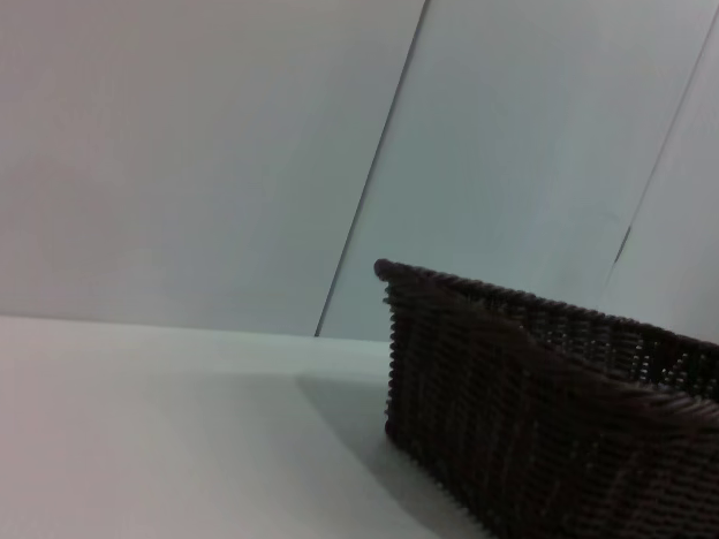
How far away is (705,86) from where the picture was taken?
0.75 meters

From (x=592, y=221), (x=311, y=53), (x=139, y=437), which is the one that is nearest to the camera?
(x=139, y=437)

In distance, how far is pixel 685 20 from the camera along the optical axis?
2.277 feet

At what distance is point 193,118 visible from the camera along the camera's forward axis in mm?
478

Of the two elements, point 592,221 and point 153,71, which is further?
point 592,221

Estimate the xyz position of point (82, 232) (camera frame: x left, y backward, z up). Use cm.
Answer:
(18.4, -46.7, 2.5)

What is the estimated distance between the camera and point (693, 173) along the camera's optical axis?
0.80 meters

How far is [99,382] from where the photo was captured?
417 mm

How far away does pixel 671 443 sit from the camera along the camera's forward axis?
30.9 centimetres

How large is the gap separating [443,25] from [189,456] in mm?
375

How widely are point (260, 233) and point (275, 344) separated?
9.6cm

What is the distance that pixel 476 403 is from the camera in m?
0.39

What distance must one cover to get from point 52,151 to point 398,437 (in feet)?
0.93

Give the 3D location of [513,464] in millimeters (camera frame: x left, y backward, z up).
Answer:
(-79, -365, -101)

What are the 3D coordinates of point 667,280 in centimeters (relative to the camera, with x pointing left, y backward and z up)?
(-36.9, -85.1, -1.3)

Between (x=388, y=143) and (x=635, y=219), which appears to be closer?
(x=388, y=143)

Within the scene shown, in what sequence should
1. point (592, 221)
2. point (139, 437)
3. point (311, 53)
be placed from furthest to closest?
point (592, 221)
point (311, 53)
point (139, 437)

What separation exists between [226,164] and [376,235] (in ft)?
0.50

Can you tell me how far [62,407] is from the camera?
1.241 feet

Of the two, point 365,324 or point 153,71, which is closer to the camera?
point 153,71

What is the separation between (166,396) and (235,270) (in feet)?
0.46

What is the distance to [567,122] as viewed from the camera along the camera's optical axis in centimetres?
66.3

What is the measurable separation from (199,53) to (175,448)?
255 mm
